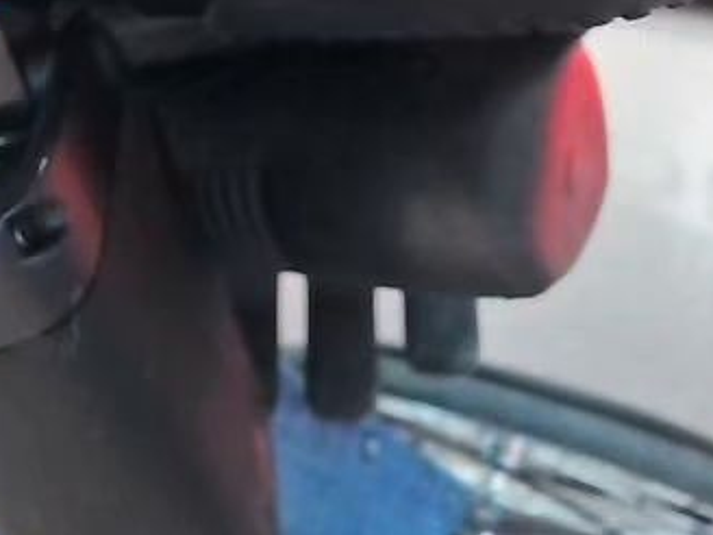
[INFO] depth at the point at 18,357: 6 cm
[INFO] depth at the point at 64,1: 6 cm
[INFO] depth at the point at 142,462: 8 cm
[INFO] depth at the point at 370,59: 8 cm
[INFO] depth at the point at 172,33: 7 cm
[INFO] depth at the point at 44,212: 6 cm
